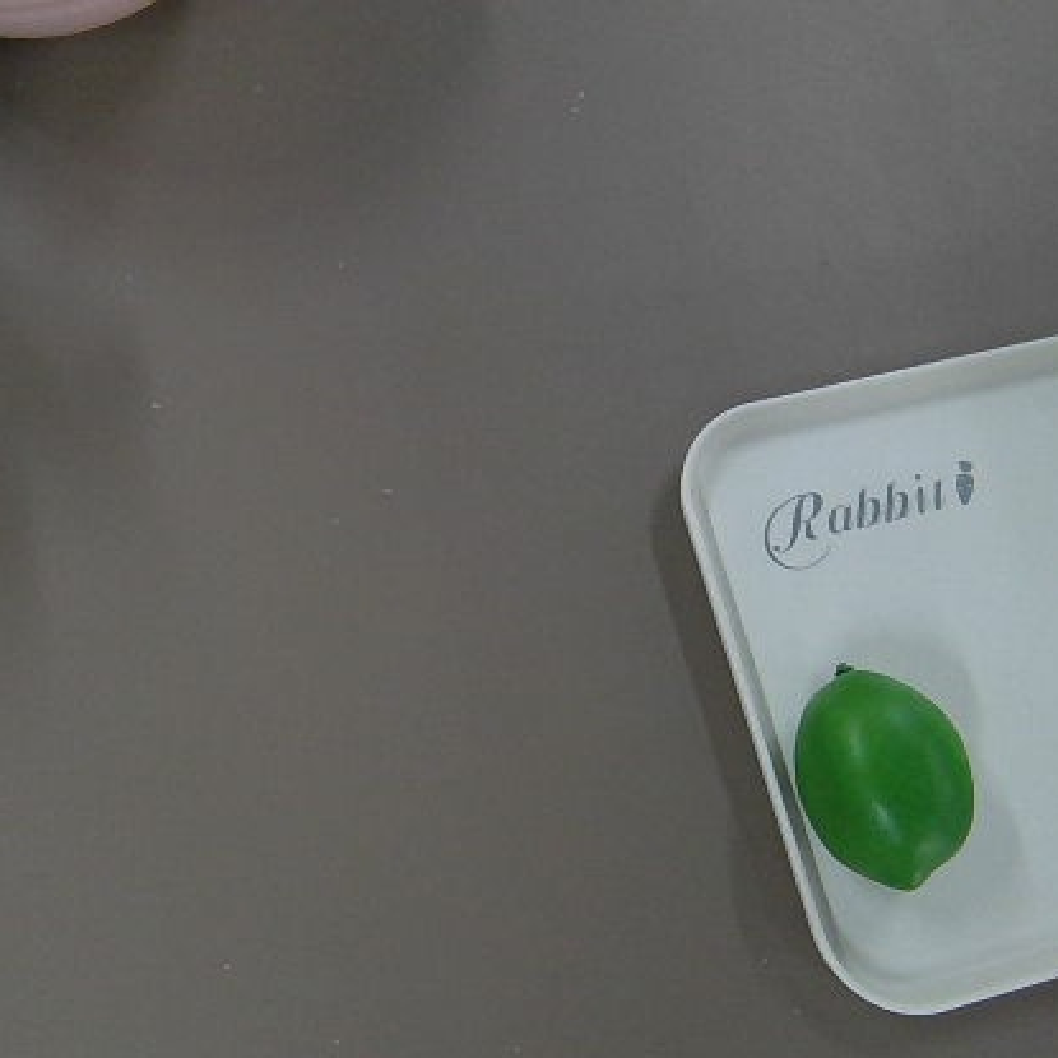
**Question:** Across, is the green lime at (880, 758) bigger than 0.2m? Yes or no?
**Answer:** No.

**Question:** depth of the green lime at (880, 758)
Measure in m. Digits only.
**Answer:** 0.380

